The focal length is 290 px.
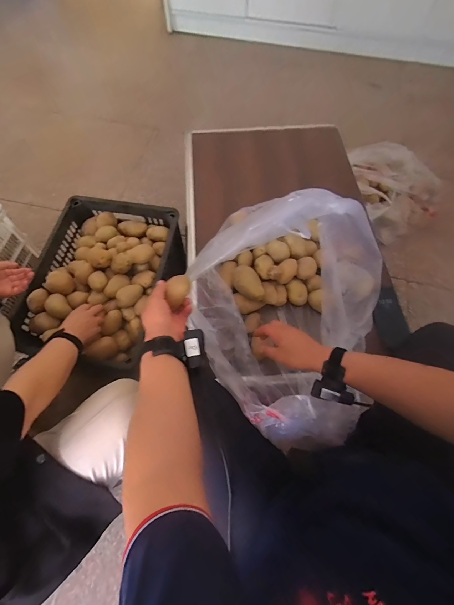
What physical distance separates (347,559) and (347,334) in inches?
14.55

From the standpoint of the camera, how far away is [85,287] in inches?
31.58

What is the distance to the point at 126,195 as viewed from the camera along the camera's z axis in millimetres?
1285

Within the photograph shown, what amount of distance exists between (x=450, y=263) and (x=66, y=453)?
153.0 cm

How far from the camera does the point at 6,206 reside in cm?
127.4

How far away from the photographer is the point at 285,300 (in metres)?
0.733

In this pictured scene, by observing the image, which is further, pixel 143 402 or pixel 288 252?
pixel 288 252

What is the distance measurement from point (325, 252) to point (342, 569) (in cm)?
55.3

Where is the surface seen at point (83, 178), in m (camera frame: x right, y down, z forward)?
(-0.698, -0.601, 1.376)

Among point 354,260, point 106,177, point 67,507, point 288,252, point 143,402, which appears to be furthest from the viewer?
point 106,177

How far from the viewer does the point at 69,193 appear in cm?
137.6

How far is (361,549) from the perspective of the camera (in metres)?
0.381

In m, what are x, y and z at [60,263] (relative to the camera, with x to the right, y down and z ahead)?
(-0.506, -0.119, 0.855)

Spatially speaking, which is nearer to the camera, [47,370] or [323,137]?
[47,370]

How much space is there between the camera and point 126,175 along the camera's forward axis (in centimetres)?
142.6

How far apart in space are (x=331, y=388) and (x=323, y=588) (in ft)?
0.879

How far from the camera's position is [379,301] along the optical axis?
758 millimetres

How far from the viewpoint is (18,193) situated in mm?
1300

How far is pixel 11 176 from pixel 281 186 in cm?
122.1

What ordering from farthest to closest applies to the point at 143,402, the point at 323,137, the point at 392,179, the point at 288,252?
the point at 392,179 → the point at 323,137 → the point at 288,252 → the point at 143,402

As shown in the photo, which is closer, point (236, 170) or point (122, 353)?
point (122, 353)

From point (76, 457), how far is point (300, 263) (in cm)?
62.4

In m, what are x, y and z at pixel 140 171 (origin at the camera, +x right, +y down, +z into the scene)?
(-0.442, -0.666, 1.452)
